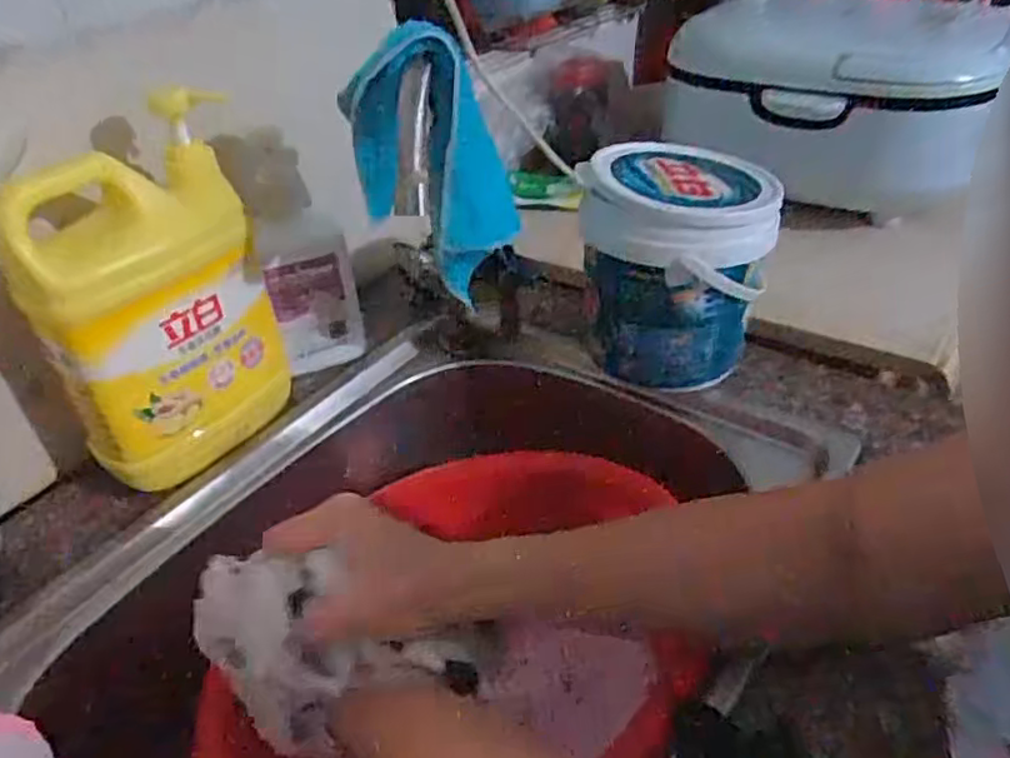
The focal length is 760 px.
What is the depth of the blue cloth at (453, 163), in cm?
49.9
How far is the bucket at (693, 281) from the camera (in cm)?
58.9
